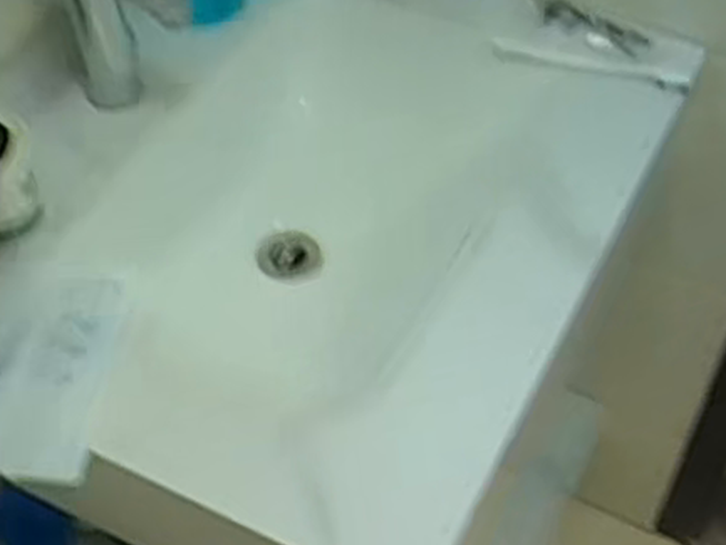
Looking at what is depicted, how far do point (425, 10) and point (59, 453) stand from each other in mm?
565

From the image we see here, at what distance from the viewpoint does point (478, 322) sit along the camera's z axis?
73.5cm

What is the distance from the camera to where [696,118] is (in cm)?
102.2

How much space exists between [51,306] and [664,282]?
0.702 m

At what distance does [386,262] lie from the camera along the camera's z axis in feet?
3.125

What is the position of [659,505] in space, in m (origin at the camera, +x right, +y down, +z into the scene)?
(0.437, 0.343, 1.468)

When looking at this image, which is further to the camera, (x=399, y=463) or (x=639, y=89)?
(x=639, y=89)

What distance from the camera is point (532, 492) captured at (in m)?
1.331

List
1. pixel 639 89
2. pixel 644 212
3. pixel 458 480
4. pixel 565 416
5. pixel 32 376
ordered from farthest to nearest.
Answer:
1. pixel 565 416
2. pixel 644 212
3. pixel 639 89
4. pixel 32 376
5. pixel 458 480

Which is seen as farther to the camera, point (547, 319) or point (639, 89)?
point (639, 89)

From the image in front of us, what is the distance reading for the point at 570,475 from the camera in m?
1.373

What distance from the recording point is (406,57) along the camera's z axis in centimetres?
99.3

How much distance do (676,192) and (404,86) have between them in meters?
0.321

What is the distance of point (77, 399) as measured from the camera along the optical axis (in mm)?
692

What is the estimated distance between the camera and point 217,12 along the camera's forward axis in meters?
0.985

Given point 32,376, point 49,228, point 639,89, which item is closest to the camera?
point 32,376

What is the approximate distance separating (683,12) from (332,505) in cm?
60.5

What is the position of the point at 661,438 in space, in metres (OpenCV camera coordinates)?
(0.403, 0.224, 1.348)

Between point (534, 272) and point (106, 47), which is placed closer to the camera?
point (534, 272)

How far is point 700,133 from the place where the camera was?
1027 millimetres

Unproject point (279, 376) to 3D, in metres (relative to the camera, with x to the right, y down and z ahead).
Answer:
(-0.075, 0.094, 0.920)

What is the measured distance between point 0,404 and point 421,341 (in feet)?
0.967

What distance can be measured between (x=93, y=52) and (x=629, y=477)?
0.930m
